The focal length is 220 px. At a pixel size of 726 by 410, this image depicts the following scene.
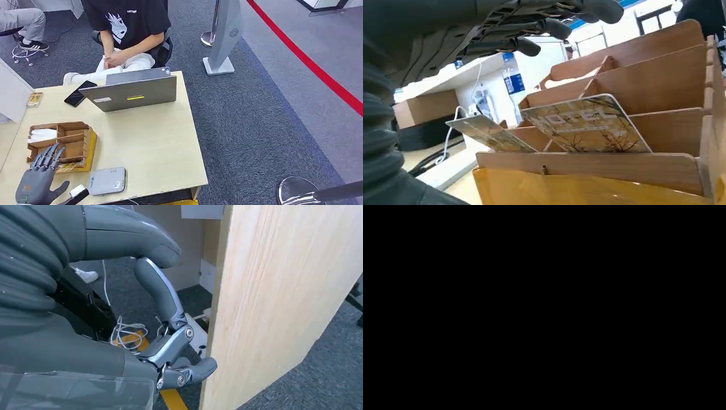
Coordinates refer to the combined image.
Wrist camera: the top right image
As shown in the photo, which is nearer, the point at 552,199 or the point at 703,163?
the point at 703,163

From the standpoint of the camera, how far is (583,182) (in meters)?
0.131

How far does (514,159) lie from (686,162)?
0.398 ft

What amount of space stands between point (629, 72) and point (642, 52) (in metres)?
0.051

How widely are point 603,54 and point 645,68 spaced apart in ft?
0.267

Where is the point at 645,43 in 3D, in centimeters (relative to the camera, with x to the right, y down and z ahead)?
(11.3, -6.6, 23.4)

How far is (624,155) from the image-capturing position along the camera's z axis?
109mm

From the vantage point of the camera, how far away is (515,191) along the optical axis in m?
0.181

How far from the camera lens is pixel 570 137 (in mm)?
119

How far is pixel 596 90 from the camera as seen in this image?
225 mm

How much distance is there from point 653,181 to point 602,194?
0.032m

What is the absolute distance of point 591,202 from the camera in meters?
0.129

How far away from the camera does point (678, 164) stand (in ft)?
0.299

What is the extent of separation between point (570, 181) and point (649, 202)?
49 mm

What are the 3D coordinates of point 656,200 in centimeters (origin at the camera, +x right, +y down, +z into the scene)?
(5.4, 4.7, 10.1)

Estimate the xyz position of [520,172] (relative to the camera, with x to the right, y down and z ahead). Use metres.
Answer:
(-0.019, 0.055, 0.173)

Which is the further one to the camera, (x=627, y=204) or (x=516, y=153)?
(x=516, y=153)

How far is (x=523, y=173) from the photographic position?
170 millimetres

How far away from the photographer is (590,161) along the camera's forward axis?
4.89 inches

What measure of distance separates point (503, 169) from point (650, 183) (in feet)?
0.406
